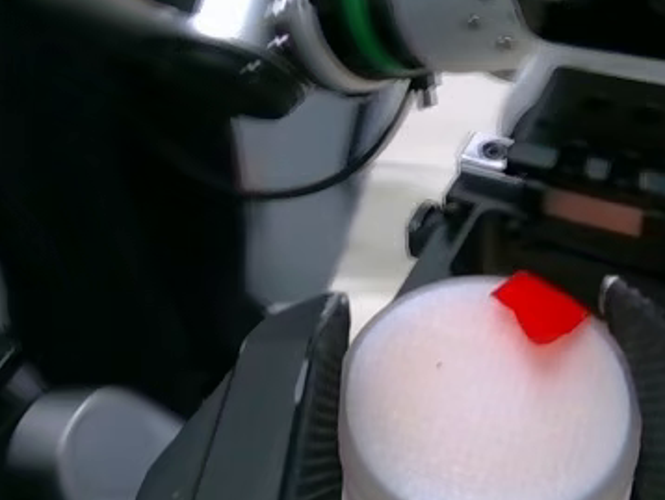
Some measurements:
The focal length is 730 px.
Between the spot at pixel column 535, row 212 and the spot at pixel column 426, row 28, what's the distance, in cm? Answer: 13.6 centimeters.
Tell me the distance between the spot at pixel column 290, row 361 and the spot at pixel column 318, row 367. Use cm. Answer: 0.4 centimeters.
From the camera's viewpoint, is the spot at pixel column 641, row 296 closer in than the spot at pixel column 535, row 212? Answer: Yes.
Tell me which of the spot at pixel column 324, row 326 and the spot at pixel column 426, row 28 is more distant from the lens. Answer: The spot at pixel column 426, row 28.
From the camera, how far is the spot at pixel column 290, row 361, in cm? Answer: 7.9 centimeters.
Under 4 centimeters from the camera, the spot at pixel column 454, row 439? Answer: No.
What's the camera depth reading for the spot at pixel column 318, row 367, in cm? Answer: 8.1 centimeters.
